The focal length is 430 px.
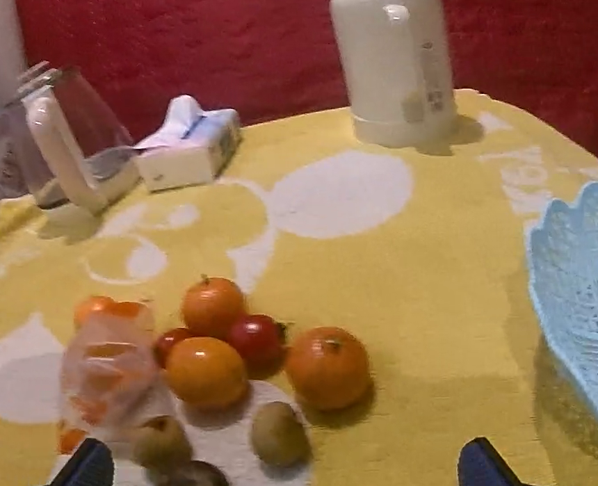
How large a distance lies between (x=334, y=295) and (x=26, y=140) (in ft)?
1.440

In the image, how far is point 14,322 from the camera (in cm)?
33.7

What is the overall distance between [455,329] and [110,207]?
0.434 metres

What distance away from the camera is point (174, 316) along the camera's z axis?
11.47 inches

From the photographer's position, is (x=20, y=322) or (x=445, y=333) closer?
(x=445, y=333)

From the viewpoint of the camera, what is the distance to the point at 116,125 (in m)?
0.514

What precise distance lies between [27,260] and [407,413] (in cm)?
44.5

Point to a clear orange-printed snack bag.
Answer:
[106, 373]

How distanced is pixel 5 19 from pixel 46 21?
0.129m

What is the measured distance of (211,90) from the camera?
0.961 m

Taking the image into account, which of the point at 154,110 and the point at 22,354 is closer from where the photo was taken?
the point at 22,354

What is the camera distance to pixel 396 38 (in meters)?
0.381

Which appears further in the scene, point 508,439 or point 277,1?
point 277,1

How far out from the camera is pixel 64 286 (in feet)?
1.198

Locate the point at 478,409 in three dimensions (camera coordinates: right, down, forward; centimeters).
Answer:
(8.6, 7.5, 17.8)

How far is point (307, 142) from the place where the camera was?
0.515m

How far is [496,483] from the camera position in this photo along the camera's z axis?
79 millimetres

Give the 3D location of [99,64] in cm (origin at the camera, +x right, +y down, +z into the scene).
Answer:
(-50.0, -48.8, 96.1)
